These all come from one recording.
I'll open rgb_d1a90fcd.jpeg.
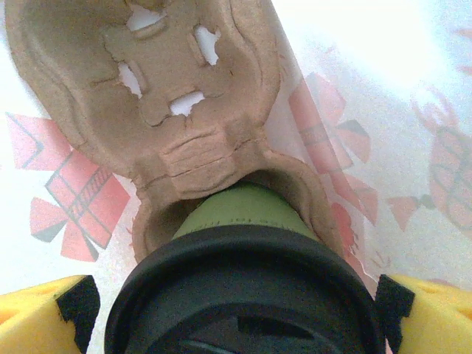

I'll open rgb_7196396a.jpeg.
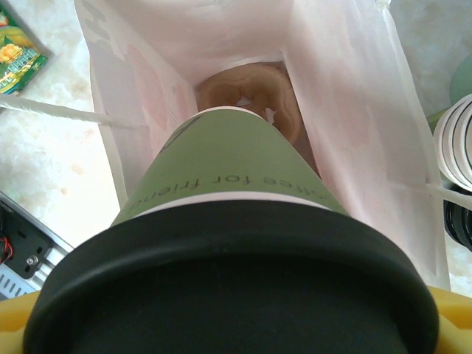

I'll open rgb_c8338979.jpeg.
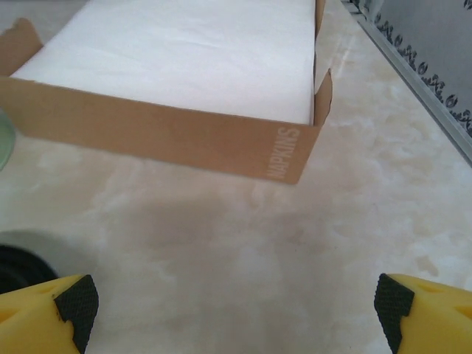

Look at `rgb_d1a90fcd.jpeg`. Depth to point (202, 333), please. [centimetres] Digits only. 7.3
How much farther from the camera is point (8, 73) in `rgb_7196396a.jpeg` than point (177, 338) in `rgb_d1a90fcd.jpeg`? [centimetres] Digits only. 30.8
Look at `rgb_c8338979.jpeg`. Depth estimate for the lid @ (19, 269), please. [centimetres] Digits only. 13.6
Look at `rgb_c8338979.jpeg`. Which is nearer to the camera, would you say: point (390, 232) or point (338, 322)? point (338, 322)
